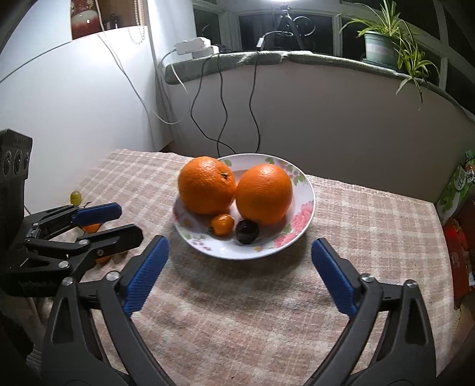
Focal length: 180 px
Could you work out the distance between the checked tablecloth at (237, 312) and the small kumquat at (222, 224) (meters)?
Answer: About 0.099 m.
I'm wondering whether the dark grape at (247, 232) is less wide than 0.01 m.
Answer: no
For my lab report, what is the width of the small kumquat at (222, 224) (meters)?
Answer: Something like 0.027 m.
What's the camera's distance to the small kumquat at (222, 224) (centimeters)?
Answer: The camera is 20.4 cm from the small kumquat at (222, 224).
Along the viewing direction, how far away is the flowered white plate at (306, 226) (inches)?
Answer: Around 7.0 in.
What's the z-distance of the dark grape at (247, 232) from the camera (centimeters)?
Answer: It's about 18.8 cm away.
